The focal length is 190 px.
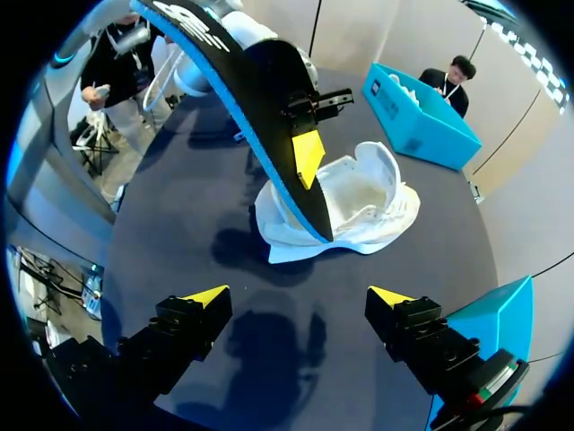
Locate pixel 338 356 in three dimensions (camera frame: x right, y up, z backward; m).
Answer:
(0.056, -0.197, -0.218)

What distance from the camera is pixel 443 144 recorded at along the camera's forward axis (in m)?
0.370

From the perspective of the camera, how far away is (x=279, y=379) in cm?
19.4

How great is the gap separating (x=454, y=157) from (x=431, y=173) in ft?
0.398

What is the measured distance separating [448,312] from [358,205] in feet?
0.980

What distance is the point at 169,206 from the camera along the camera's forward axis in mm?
284

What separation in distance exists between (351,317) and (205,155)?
0.402m

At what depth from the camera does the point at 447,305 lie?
264 mm

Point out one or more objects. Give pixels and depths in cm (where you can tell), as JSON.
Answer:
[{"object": "shoe", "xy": [368, 202]}, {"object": "insole", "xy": [243, 81], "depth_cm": 7.2}]

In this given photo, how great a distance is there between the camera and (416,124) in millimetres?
334

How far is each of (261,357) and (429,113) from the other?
36.69 inches

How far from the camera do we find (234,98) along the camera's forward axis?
6.1 centimetres

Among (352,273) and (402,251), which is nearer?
(352,273)

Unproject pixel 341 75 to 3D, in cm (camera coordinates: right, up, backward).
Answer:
(18.4, 64.1, -64.0)

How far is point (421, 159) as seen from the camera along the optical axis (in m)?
0.437

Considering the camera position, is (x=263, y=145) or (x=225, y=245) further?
(x=225, y=245)

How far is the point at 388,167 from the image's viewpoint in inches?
6.98

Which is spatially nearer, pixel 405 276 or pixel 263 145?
pixel 263 145
